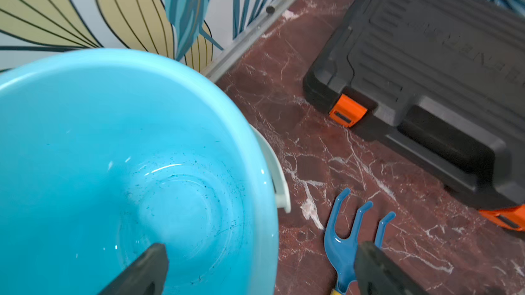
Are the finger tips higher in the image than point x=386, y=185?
No.

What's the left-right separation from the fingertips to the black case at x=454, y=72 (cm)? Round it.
Measured sideways from the fingers, the position of the black case at x=454, y=72 is 25 cm to the right.

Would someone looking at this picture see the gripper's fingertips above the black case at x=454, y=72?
No.

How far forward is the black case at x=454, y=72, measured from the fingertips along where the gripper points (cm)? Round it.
The fingertips would come level with the black case at x=454, y=72 after a forward move of 22 cm.

